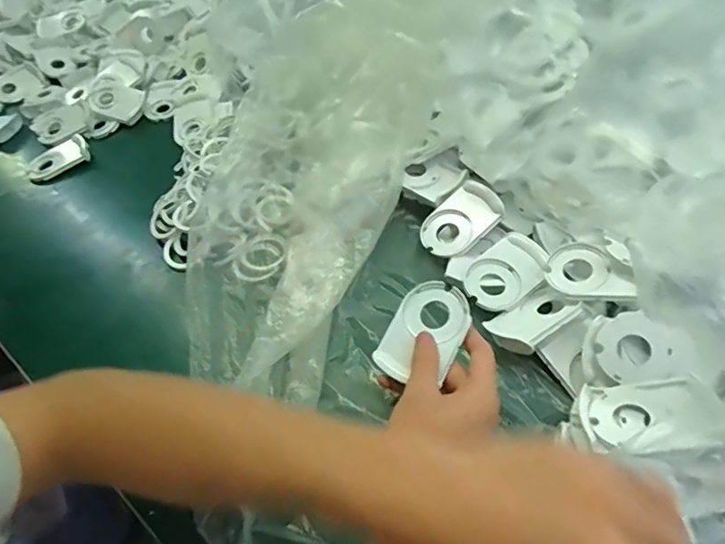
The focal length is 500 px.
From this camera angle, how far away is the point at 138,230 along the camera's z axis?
62.4cm

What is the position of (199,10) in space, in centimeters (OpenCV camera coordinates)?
(-27.1, -43.6, 82.8)

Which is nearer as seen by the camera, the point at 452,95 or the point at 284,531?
the point at 284,531

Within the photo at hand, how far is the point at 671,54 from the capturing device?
0.513 m

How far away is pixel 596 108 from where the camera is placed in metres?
0.509

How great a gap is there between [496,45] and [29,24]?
0.815 metres

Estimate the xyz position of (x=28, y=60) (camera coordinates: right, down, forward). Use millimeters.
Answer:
(-558, -353, 827)

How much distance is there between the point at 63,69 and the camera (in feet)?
2.719

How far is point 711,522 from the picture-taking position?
32.6cm

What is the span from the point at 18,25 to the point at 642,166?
0.984 metres

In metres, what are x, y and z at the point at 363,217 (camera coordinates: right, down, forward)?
(0.001, -0.055, 0.505)

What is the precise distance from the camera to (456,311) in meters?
0.393

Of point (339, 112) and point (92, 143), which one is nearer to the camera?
point (339, 112)

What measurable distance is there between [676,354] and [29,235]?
2.184 feet

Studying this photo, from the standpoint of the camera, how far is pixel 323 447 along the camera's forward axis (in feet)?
0.816

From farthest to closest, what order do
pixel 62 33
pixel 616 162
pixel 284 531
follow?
1. pixel 62 33
2. pixel 616 162
3. pixel 284 531

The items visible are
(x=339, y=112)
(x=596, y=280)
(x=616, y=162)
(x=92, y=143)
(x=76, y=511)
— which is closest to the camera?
(x=596, y=280)

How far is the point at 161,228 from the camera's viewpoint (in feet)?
1.872

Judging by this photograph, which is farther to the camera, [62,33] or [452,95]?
[62,33]

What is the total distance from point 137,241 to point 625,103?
0.578 metres

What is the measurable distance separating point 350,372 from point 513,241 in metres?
0.200

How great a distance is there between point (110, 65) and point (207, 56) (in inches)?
6.61

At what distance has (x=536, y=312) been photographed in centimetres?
44.6
